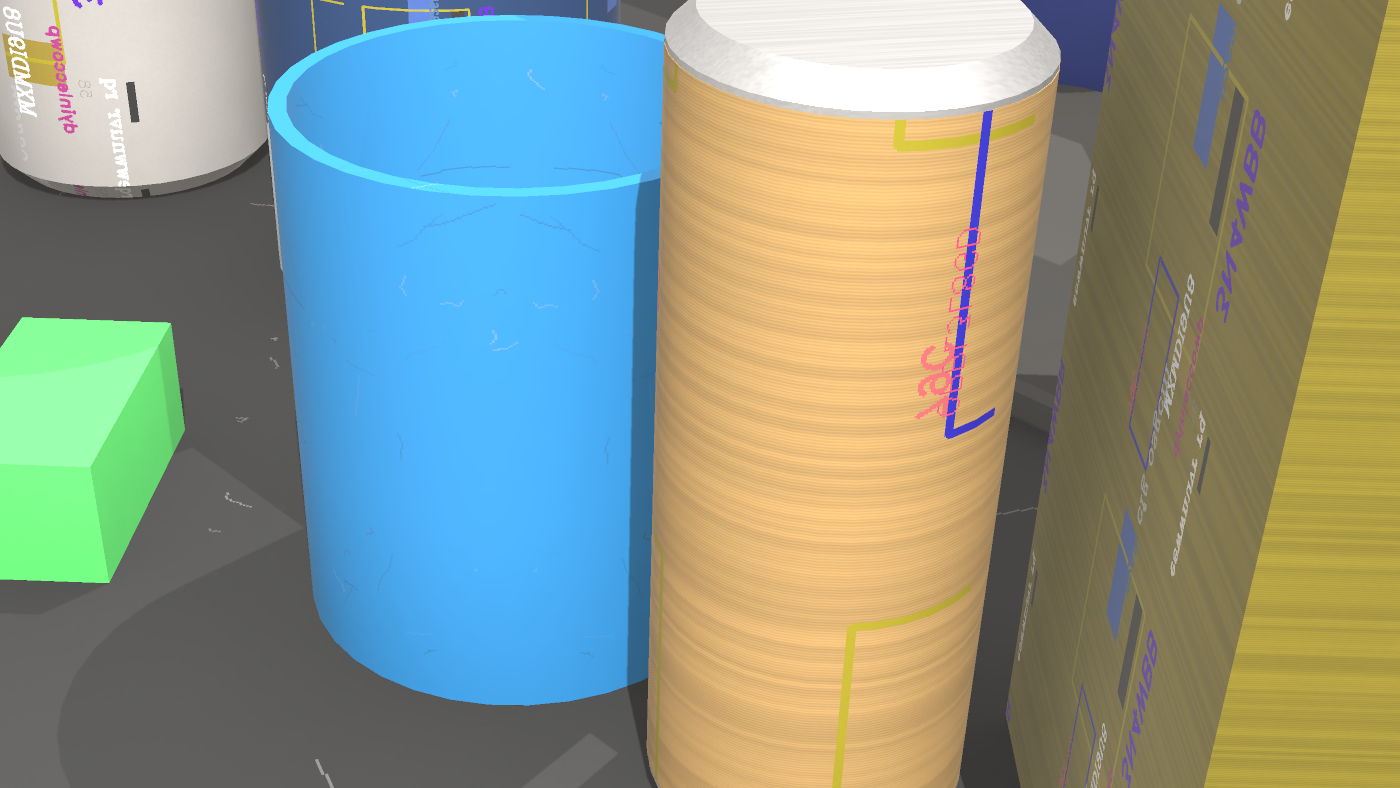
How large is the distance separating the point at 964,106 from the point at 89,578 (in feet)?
0.678

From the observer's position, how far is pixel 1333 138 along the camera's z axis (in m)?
0.167

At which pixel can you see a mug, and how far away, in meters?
(477, 347), 0.284 meters

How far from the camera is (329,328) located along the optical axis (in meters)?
0.295

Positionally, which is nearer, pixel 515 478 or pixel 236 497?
pixel 515 478

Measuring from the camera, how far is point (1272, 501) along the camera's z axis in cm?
18.2

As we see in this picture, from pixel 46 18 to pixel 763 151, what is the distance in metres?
0.302

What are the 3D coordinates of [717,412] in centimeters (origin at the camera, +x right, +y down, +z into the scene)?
(0.2, 0.3, 25.0)

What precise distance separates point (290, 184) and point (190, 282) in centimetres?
17.7

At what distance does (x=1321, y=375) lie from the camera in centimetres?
17.4

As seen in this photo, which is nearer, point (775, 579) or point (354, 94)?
point (775, 579)

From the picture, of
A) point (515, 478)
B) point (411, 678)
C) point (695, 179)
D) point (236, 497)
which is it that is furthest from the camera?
point (236, 497)

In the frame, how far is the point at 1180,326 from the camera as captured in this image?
217 millimetres

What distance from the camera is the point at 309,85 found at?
0.315 m

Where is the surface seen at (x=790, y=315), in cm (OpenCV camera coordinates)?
(1.2, -1.0, 23.6)

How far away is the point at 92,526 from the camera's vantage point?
0.340 meters

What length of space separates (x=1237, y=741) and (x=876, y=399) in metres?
0.067

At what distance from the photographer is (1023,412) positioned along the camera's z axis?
0.406 meters
